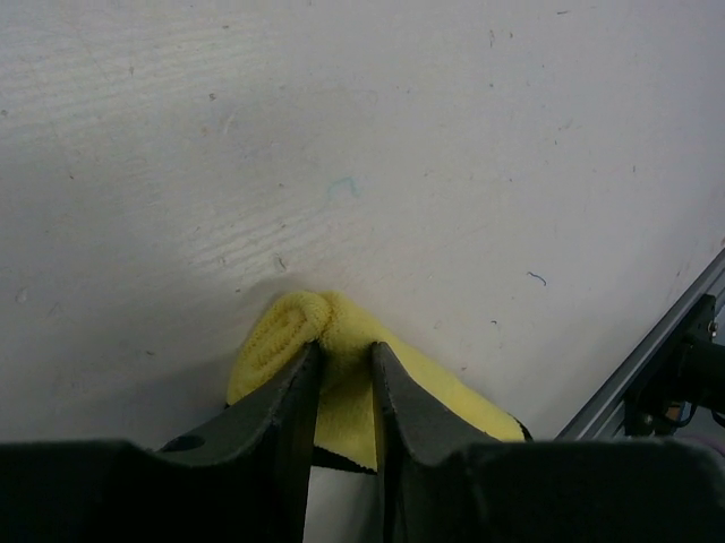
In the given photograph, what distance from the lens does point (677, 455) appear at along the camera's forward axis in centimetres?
3.3

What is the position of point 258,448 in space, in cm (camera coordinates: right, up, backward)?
(-1.7, -2.6, -6.7)

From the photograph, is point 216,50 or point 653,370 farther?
point 653,370

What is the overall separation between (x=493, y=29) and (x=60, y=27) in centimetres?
17.0

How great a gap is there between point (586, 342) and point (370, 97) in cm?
25.2

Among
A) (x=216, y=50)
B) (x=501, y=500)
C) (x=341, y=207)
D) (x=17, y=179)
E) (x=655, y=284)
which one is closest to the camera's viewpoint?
(x=501, y=500)

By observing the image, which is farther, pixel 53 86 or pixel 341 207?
pixel 341 207

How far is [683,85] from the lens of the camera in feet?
1.14

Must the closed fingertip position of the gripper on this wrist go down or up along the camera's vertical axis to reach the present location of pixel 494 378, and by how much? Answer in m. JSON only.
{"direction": "down", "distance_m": 0.035}

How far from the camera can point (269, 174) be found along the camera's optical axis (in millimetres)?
145

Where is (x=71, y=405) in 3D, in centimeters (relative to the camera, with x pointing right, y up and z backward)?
(-8.2, -3.6, -12.1)

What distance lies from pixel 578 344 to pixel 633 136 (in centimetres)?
15.3

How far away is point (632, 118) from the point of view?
304mm

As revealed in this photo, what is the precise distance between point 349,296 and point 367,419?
47 millimetres

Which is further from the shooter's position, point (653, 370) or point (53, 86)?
point (653, 370)

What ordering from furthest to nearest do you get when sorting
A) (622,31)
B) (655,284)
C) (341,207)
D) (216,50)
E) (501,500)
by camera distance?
(655,284) > (622,31) > (341,207) > (216,50) > (501,500)

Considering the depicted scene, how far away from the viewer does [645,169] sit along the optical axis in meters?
0.33

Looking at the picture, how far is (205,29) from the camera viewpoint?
12.5cm

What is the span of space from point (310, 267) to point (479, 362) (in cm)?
12.4

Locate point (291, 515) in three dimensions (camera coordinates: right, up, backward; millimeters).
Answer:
(-15, -47, -86)

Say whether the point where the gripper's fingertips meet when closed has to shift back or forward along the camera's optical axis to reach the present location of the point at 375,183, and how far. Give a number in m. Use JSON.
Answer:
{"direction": "forward", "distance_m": 0.025}

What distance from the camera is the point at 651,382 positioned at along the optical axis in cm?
39.2

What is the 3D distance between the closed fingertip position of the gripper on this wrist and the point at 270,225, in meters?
0.05

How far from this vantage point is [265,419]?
0.273ft

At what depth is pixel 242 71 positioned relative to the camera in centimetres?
13.3

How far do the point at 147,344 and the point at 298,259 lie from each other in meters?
0.06

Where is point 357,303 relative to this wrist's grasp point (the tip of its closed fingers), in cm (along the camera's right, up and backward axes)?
(0.3, 1.3, -3.0)
